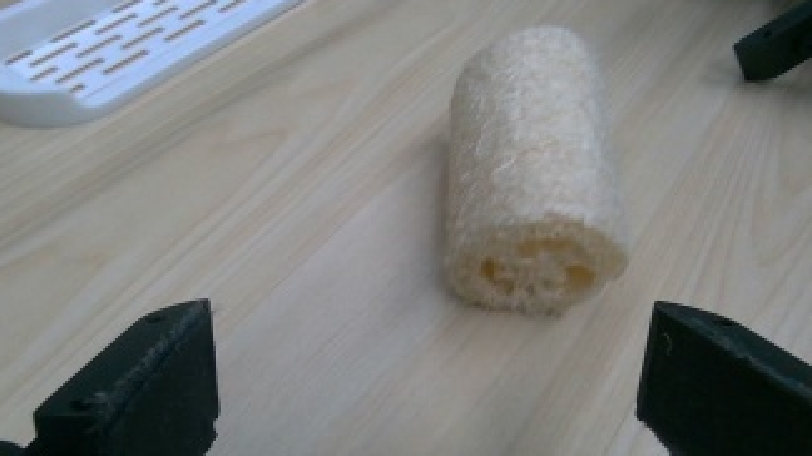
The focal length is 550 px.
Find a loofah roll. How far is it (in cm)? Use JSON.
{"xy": [530, 166], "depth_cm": 13.7}
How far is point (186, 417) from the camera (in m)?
0.081
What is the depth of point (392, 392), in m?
0.151
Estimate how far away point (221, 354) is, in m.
0.156
